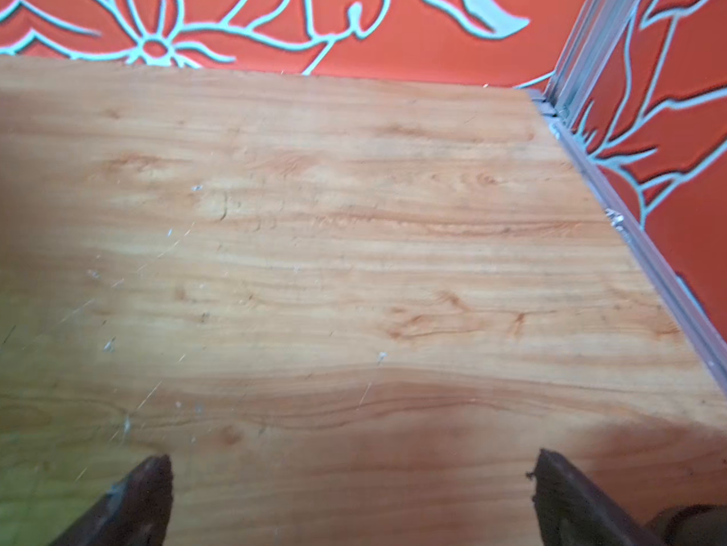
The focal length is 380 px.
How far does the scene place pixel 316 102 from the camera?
36.0cm

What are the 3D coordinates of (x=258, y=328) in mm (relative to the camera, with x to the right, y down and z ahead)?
(-58, 28, 210)

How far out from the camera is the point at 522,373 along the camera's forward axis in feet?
0.69

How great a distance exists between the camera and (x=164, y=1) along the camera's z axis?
14.38 inches

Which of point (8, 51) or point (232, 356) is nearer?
point (232, 356)

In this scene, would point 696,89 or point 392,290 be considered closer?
point 392,290

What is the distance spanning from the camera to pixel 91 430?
17.0 centimetres

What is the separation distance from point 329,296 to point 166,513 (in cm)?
14.1

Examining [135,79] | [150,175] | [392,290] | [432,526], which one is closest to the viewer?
[432,526]

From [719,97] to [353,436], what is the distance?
36.4 cm

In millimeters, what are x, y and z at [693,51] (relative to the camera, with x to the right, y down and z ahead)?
(273, -171, 316)

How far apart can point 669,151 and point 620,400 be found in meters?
0.25

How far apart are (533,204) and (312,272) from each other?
0.18 m

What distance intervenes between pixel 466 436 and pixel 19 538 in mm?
186

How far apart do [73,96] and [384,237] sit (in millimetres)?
305

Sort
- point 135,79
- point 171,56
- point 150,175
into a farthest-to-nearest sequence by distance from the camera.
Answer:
point 171,56, point 135,79, point 150,175

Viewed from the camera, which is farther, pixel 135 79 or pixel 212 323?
pixel 135 79

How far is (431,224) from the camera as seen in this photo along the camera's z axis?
0.28 m

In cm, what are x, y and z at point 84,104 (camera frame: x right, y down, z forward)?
(-24.3, -13.7, 32.1)

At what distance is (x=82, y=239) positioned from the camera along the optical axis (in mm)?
233

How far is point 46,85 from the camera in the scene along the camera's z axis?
1.095 ft

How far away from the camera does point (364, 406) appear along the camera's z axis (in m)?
0.19

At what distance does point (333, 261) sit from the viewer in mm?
244
